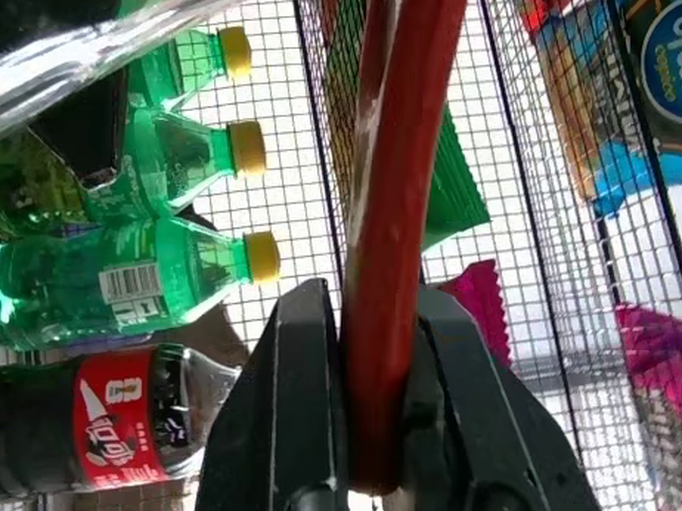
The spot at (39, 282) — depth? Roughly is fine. About 0.28m.
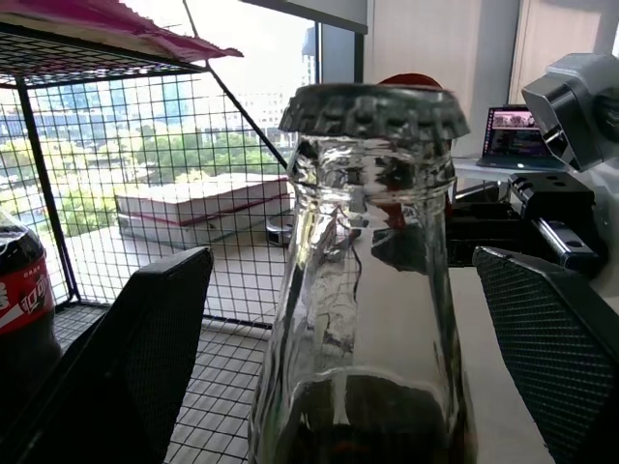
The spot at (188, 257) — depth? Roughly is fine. About 0.09m.
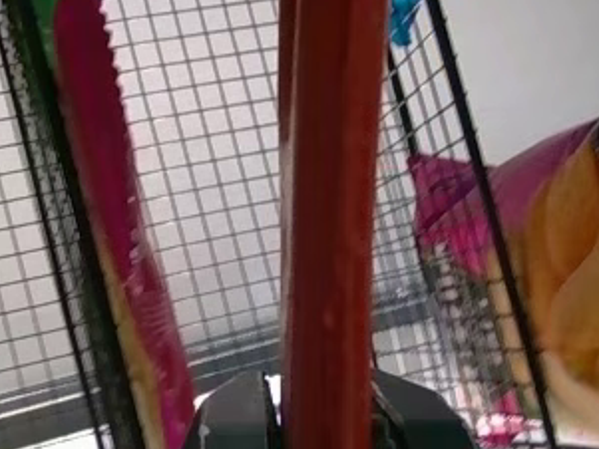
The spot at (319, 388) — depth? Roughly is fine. About 0.06m.
